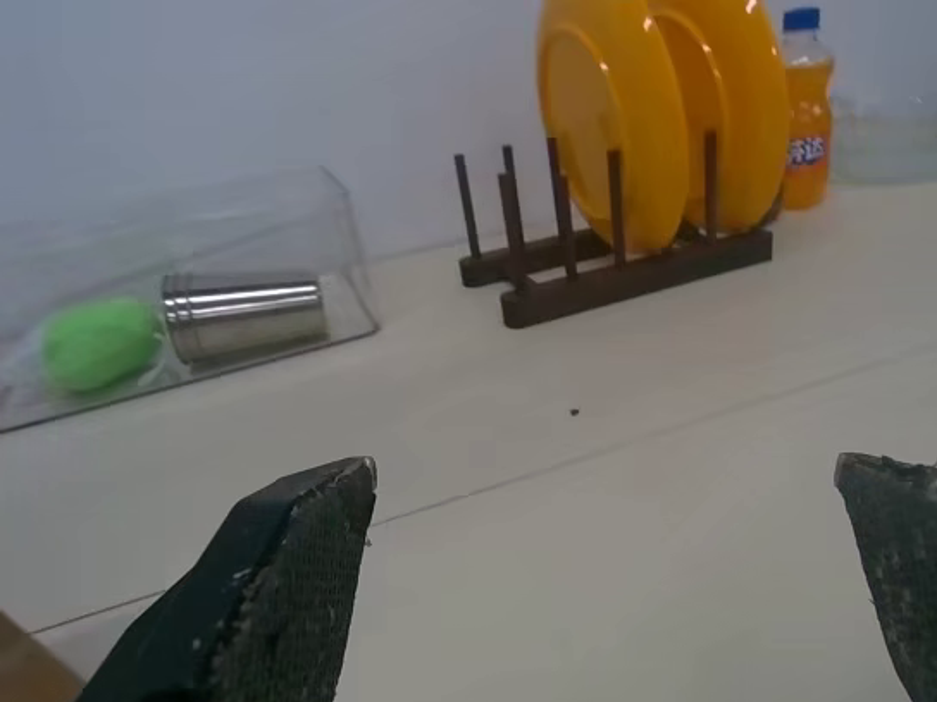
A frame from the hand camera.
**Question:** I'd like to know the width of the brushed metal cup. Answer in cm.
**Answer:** 5.4 centimetres

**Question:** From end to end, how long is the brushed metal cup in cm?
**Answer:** 9.8 centimetres

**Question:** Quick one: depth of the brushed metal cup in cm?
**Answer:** 42.7 centimetres

